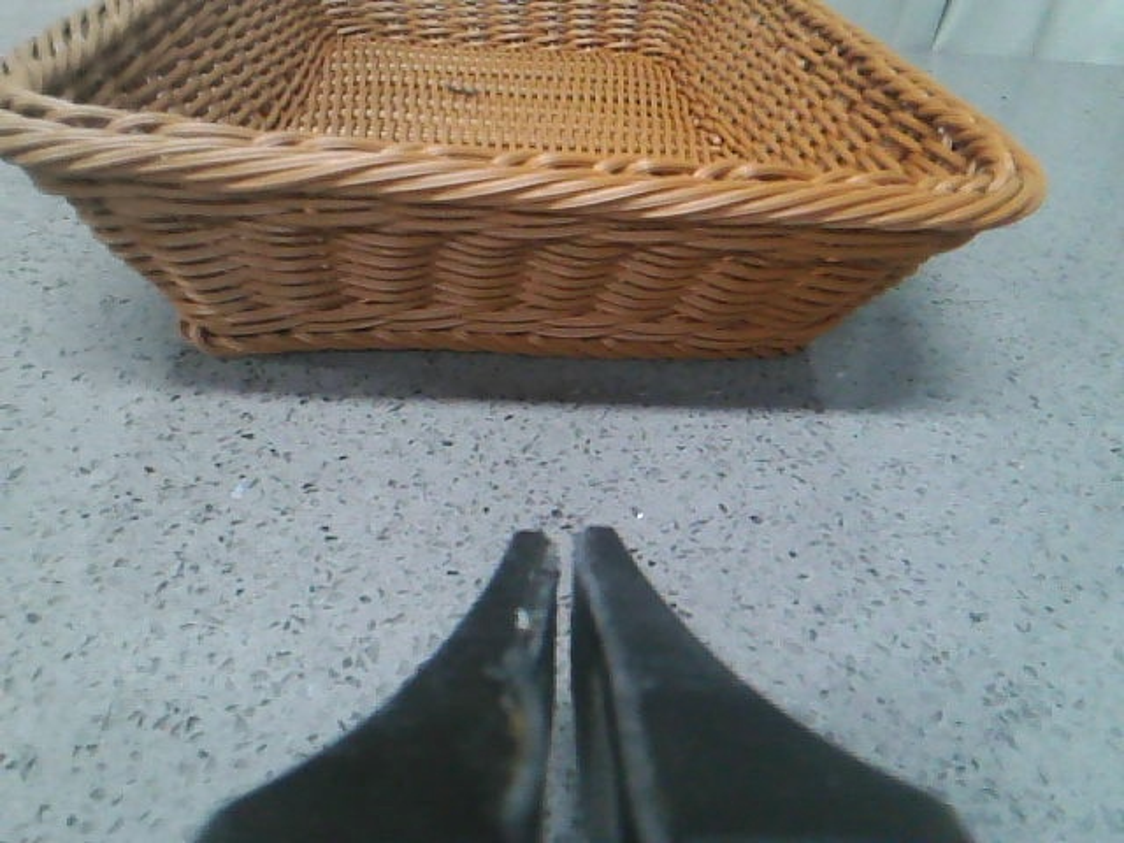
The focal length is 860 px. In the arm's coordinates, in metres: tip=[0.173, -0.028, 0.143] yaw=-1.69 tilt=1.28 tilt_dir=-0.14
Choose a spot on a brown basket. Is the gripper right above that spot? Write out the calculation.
Brown basket: at (536, 176)
Going straight down, the gripper lands at: (529, 782)
Error right in the picture: about -0.009 m
Error up in the picture: about 0.090 m
Picture right, in the arm's axes = (cos(yaw), sin(yaw)) = (cos(-1.69), sin(-1.69)) = (-0.119, -0.993)
Picture up, in the arm's axes = (-sin(yaw), cos(yaw)) = (0.993, -0.119)
Move = error right * picture right + error up * picture up = -0.009 * (-0.119, -0.993) + 0.090 * (0.993, -0.119) = (0.090, -0.002) m
Goal = tip + move = (0.173, -0.028) + (0.090, -0.002) = (0.263, -0.030) m
Length of the move = sqrt(0.090^2 + (-0.002)^2) = 0.090 m
Lined up (within 0.02 m)? 0.090 >= 0.02, so no
